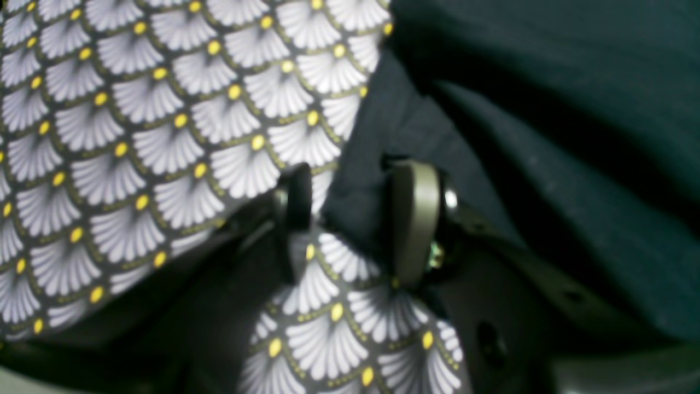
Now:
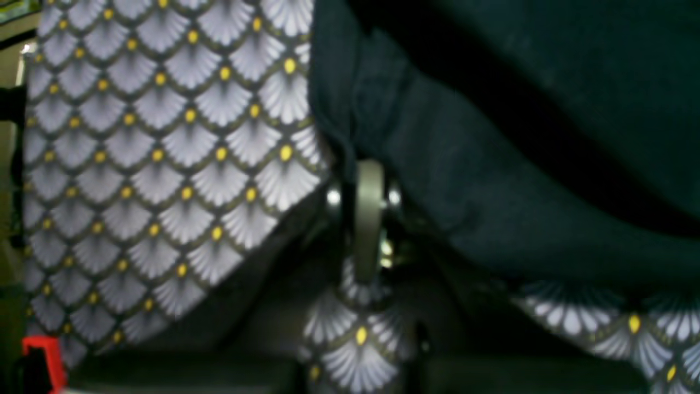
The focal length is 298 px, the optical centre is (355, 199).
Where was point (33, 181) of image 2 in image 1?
out of view
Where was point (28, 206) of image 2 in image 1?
out of view
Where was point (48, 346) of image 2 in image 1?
out of view
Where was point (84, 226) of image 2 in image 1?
out of view
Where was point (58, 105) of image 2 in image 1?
out of view
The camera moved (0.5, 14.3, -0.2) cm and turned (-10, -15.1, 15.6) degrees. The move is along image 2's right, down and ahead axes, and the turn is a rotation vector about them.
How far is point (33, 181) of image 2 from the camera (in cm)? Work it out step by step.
Match in image 1: out of view, so can't triangulate
Depth by eye ≈ 17.8 cm
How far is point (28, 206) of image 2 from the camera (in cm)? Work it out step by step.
Match in image 1: out of view, so can't triangulate
Depth by eye ≈ 17.9 cm
